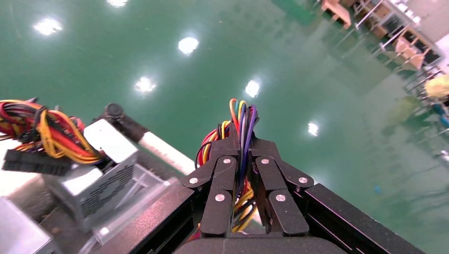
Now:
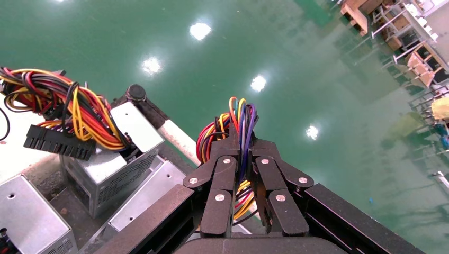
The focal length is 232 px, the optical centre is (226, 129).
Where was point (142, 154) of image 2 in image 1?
[117, 164]
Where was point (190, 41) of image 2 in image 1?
[178, 57]
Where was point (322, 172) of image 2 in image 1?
[326, 168]
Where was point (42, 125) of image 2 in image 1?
[18, 148]
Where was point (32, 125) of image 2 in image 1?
[8, 150]
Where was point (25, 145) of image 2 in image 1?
[4, 168]
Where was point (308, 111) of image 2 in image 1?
[303, 108]
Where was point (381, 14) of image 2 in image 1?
[362, 5]
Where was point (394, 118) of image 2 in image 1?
[391, 104]
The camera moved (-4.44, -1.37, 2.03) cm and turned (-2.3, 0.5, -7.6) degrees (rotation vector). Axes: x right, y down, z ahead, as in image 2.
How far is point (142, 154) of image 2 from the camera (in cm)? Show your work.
Match in image 1: (117, 164)
Lens distortion: small
Without the rotation = (117, 164) rotated by (2.3, -0.5, 7.6) degrees = (112, 140)
Parallax in x = 112 - 142 = -30 px
Pixels from centre = 112 - 226 = -114 px
Depth = (focal length * move right - pixels from centre * move ahead) / parallax = (232 * (-4.44) - (-114) * 2.03) / (-30) = (-1030.08 - (-231.42)) / (-30) = -798.66 / (-30) = 26.6 cm
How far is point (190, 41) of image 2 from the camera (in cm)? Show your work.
Match in image 1: (178, 57)
Lens distortion: small
Without the rotation = (178, 57) rotated by (2.3, -0.5, 7.6) degrees = (186, 41)
Parallax in x = 186 - 190 = -4 px, too small to triangulate
Depth ≈ 192.4 cm
